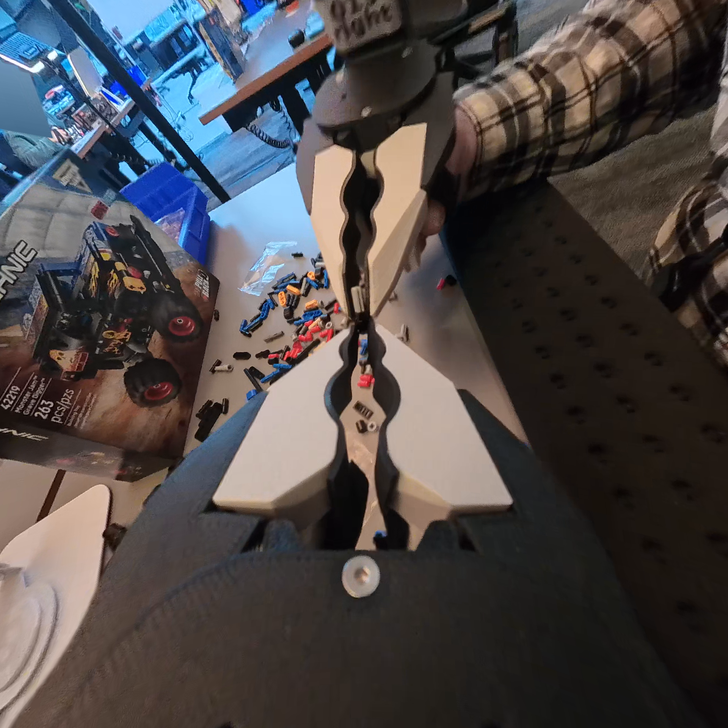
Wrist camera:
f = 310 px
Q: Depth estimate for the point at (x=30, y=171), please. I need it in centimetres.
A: About 271.0cm.
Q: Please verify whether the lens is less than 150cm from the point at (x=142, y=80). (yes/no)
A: No.
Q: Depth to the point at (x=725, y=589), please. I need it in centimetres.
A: About 12.1cm.
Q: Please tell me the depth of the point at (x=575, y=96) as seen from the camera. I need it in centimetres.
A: About 21.9cm.
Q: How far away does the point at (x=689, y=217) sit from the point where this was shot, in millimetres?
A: About 190mm.
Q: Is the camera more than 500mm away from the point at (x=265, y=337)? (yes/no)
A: No.
